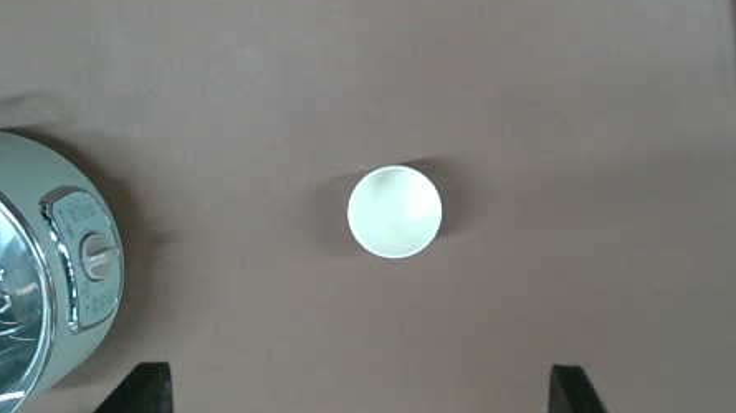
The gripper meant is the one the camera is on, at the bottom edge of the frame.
**Question:** Find the left/right offset of the cup at (392, 207) relative to the tips of the gripper.
**Answer:** right: 0.1 in

**Question:** How far does the hand have to reach forward to get level with the cup at (392, 207)?
**Answer:** around 16.0 in

